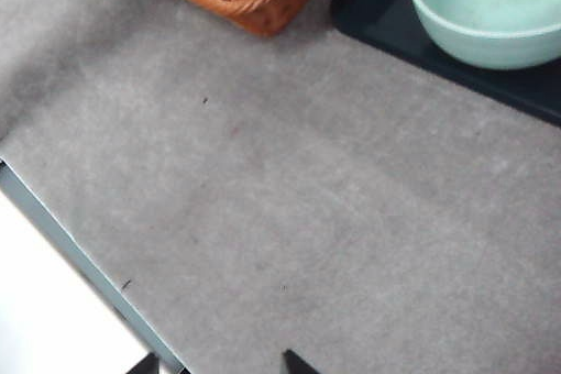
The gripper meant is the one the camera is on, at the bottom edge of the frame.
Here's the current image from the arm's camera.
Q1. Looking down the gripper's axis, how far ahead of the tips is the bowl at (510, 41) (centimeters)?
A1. Roughly 17.0 cm ahead of the tips.

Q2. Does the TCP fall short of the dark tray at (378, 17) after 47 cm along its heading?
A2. No.

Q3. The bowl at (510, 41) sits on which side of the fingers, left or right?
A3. Right, judging by the image.

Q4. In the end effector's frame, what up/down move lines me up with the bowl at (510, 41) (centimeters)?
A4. The gripper's vertical error to the bowl at (510, 41), expressed in its own frame, is 7.9 cm up.

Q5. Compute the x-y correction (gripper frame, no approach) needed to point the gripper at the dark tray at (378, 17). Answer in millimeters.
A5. Move the gripper 114 mm right and 98 mm up.

